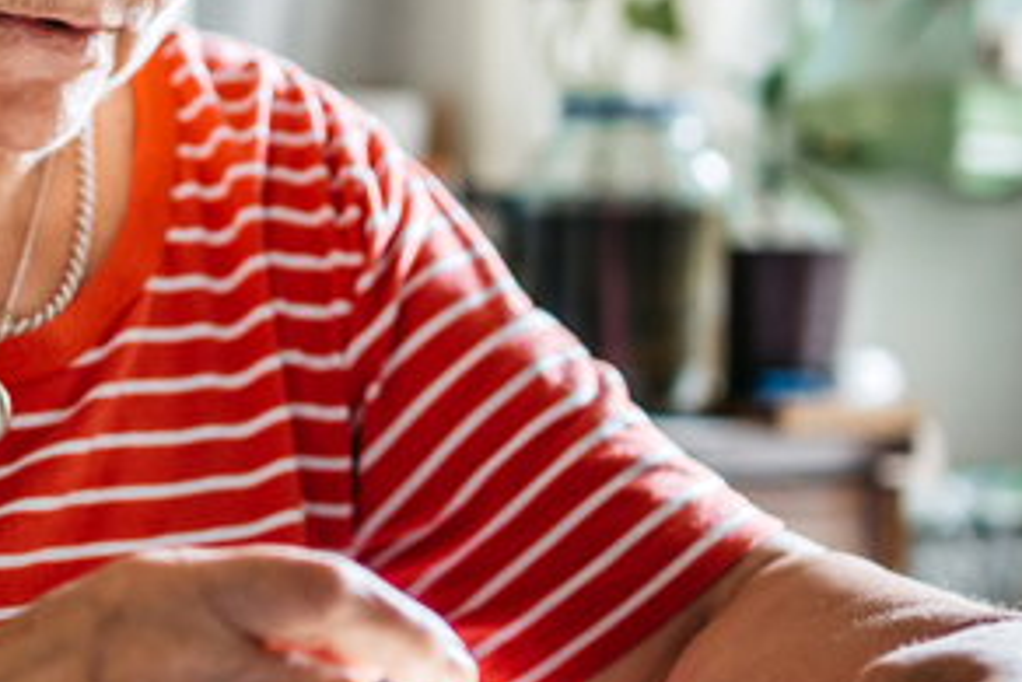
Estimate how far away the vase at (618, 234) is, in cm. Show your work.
Edges: (649, 100), (649, 412)
Actual span ≈ 35.4 cm
Apparent span = 412 − 100 = 312 px
Focal length ≈ 2060 px
Depth = focal length × actual span ÷ apparent span = 2060 × 35.4 ÷ 312 = 233.7 cm
